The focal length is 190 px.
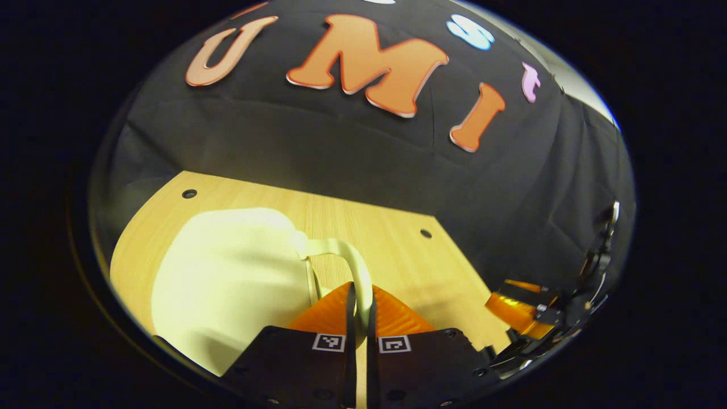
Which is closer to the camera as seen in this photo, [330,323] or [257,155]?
[330,323]

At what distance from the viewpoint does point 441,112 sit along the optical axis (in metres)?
0.459

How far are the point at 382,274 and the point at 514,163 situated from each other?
851 mm

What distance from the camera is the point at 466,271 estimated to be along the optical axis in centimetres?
61.0

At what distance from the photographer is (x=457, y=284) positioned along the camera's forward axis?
1.734ft

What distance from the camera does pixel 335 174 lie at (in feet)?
1.957

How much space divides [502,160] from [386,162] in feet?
1.919

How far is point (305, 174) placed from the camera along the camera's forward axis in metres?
0.573

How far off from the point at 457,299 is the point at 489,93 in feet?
2.678

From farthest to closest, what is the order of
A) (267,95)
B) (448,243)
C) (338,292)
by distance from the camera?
(448,243) → (267,95) → (338,292)

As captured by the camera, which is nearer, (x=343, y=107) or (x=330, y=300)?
(x=330, y=300)

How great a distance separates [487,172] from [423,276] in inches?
23.66

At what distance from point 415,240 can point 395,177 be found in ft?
0.958

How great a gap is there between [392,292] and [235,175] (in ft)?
2.179

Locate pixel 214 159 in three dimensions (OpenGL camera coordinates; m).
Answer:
(-0.514, 0.189, -0.450)

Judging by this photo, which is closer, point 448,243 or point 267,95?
point 267,95

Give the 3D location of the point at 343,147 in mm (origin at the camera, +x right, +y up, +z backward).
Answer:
(-62, 208, -525)

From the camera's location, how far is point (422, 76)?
1.199ft

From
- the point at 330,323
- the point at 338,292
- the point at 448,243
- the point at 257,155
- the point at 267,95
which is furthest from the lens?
the point at 448,243

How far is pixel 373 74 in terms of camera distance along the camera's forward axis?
350 millimetres

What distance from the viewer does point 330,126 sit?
46.2 cm

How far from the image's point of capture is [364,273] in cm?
13.2

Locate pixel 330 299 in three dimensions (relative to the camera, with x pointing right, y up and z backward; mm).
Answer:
(-23, -74, -114)
